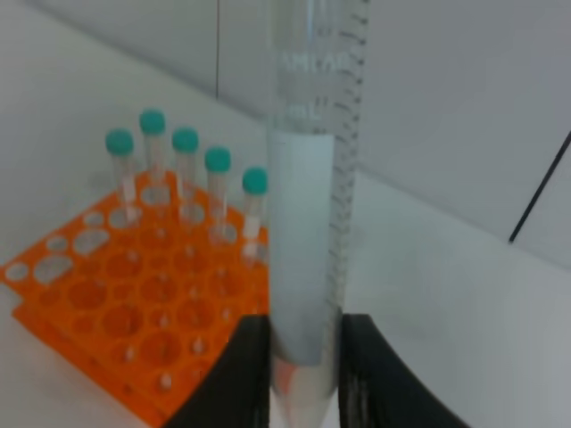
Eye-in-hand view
If a spotlight sweeping sideways lit the teal cap seen at (119, 144) first and then the test tube seen at (217, 160), which way was it moving, left or right?
Answer:
right
If the teal cap seen at (119, 144) is dragged toward the test tube seen at (217, 160), which side of the teal cap seen at (119, 144) trails, left or right?
Answer:
left
